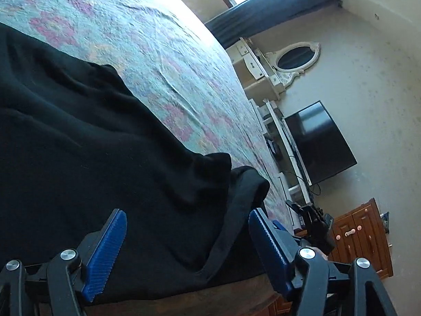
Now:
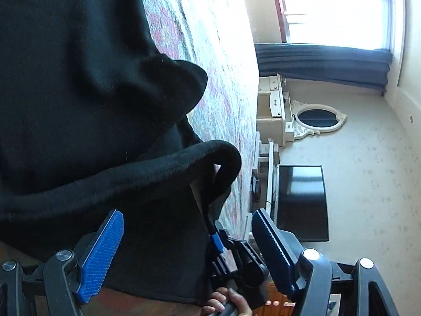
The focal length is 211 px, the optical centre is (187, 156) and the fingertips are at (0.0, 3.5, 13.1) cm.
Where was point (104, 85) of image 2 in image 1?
[192, 199]
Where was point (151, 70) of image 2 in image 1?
[203, 173]
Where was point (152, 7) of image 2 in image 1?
[163, 114]
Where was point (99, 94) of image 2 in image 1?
[193, 205]
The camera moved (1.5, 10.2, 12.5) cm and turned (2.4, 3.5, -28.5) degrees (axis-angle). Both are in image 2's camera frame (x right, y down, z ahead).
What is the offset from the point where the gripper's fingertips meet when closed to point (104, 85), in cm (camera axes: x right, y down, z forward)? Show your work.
Match in image 1: (192, 199)
Lens distortion: significant, but it mostly cancels in the depth
Without the rotation = (192, 199) rotated by (-2.4, -3.5, 28.5) degrees = (156, 202)
Parallax in y = 202 - 85 = 117 px
Pixels from centre = 202 - 156 = 46 px
Depth = (focal length * move down - pixels from centre * move ahead) / parallax = (211 * 10.2 - 46 * 12.5) / 117 = (2152.2 - 575) / 117 = 1577.2 / 117 = 13.5 cm
Right of the camera ≈ -5.9 cm
Down from the camera ≈ -5.0 cm
From the fingertips = (right, down, depth) - fingertips = (-5.9, -5.0, 13.5) - (0.0, 3.5, 13.1) = (-5.9, -8.5, 0.4) cm
If I closed now, would that point be between the fingertips? no
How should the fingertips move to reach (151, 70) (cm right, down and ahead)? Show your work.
Match in image 1: (203, 173)
Lens distortion: small
Without the rotation = (203, 173) rotated by (-2.4, -3.5, 28.5) degrees = (178, 184)
Parallax in y = 184 - 70 = 114 px
Pixels from centre = 184 - 156 = 28 px
Depth = (focal length * move down - pixels from centre * move ahead) / parallax = (211 * 10.2 - 28 * 12.5) / 114 = (2152.2 - 350) / 114 = 1802.2 / 114 = 15.8 cm
Right of the camera ≈ -2.9 cm
Down from the camera ≈ -6.9 cm
From the fingertips = (right, down, depth) - fingertips = (-2.9, -6.9, 15.8) - (0.0, 3.5, 13.1) = (-2.9, -10.4, 2.7) cm
If I closed now, would that point be between the fingertips? no
